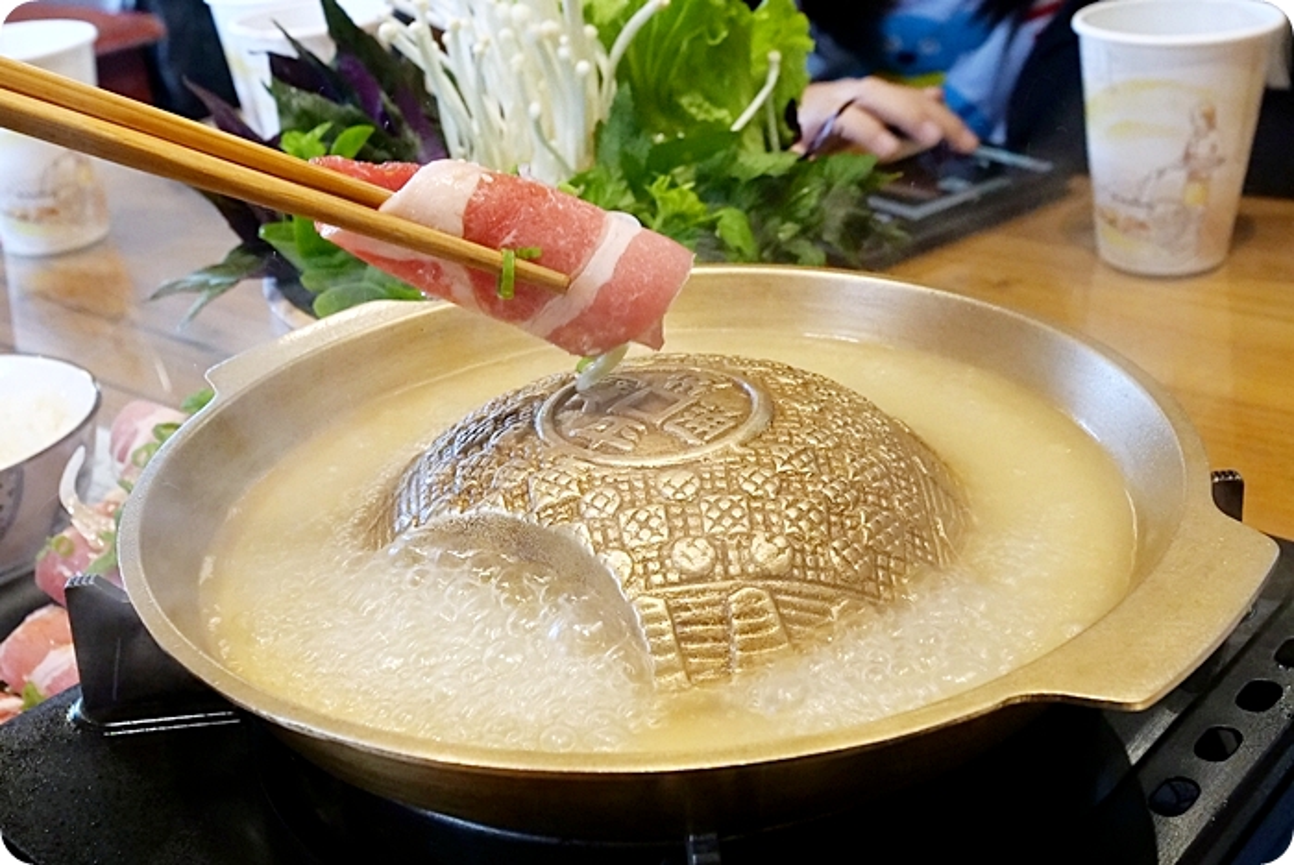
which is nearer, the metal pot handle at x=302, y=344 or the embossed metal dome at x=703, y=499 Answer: embossed metal dome
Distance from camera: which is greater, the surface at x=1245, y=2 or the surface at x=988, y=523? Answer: surface at x=1245, y=2
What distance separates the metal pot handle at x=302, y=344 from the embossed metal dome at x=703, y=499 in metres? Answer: 0.196
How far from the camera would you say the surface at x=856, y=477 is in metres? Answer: 0.543
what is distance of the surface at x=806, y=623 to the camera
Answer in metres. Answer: 0.516
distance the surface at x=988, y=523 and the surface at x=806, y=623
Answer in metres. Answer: 0.092
